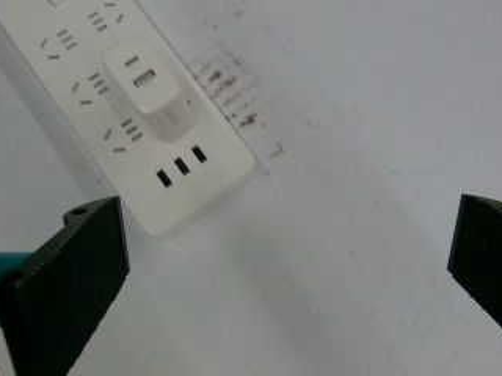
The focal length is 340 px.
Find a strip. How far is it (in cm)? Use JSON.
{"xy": [87, 94], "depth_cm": 23.0}
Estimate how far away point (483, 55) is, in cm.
28.2
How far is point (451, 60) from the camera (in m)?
0.28
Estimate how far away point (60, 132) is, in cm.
25.4
